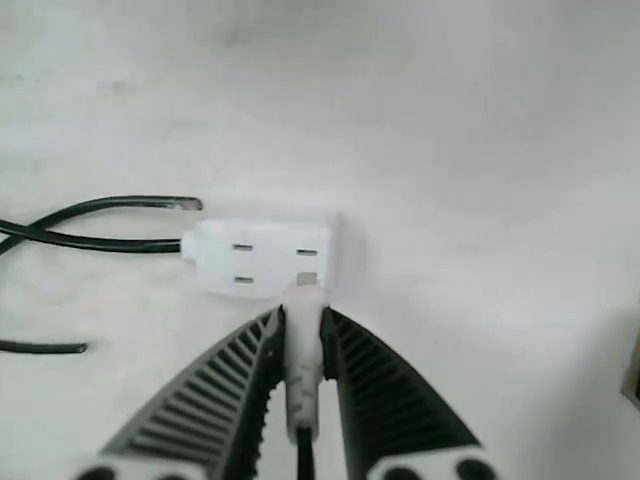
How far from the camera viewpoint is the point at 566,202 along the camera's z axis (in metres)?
0.161

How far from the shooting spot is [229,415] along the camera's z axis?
89 millimetres

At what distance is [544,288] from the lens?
0.175 m

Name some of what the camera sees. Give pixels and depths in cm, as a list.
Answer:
- white outlet socket (263,257): 16.3 cm
- white two-prong plug (301,344): 12.2 cm

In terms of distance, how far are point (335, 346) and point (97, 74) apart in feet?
0.420

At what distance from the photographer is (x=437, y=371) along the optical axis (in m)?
0.195

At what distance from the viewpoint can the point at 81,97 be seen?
16.4 cm

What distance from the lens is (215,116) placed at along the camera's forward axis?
0.162m

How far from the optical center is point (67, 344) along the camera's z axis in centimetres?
20.4

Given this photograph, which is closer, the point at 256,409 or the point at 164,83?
the point at 256,409

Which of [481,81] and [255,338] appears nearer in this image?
[255,338]

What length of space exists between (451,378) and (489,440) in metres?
0.039

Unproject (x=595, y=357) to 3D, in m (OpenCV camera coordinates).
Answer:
(0.112, 0.047, 0.185)

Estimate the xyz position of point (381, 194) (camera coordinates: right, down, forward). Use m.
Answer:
(0.022, -0.017, 0.167)

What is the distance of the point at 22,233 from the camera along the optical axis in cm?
17.8

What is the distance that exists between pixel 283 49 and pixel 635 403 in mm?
201

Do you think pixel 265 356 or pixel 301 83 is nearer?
pixel 265 356

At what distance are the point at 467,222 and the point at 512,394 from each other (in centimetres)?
8.3
